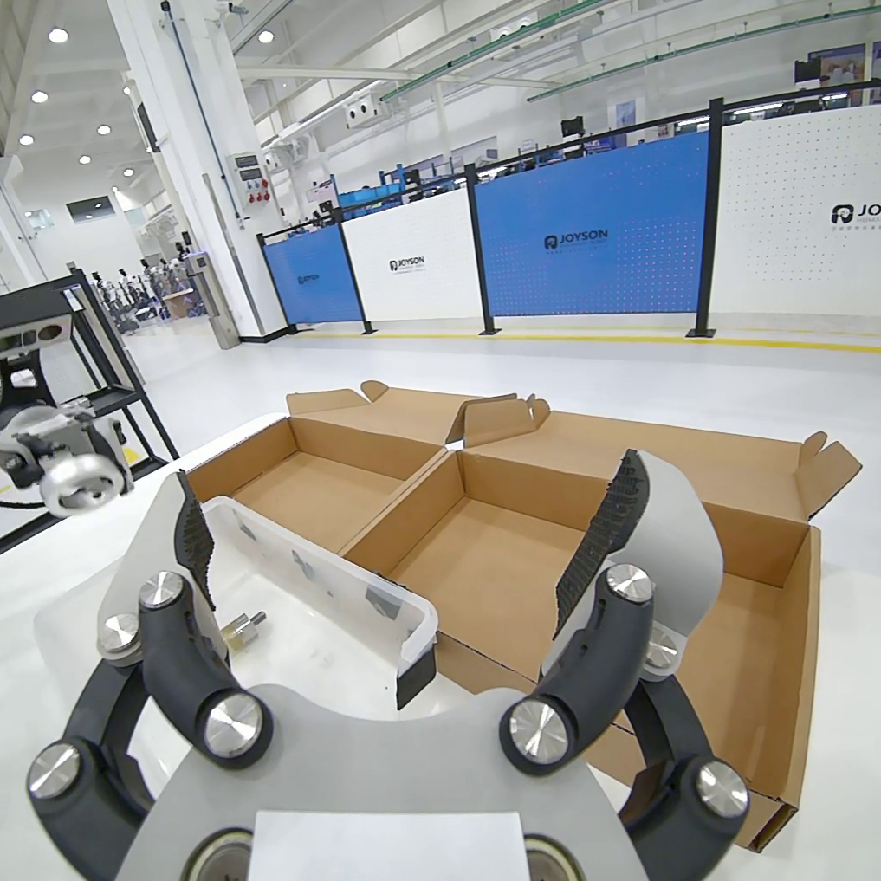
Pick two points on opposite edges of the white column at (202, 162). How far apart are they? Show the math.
True size ≈ 88.7 cm
Edge pixels: (165, 173), (259, 146)
Apparent size = √((259 - 165)² + (173 - 146)²) = 98 px
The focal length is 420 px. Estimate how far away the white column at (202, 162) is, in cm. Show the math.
Distance from the camera = focal length · true size / apparent size = 420 · 88.7 / 98 = 380.1 cm
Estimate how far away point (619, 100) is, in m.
4.058
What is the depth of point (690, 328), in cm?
256.4
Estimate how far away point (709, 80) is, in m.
3.584
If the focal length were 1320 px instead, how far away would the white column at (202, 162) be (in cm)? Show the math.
Distance from the camera = focal length · true size / apparent size = 1320 · 88.7 / 98 = 1194.7 cm
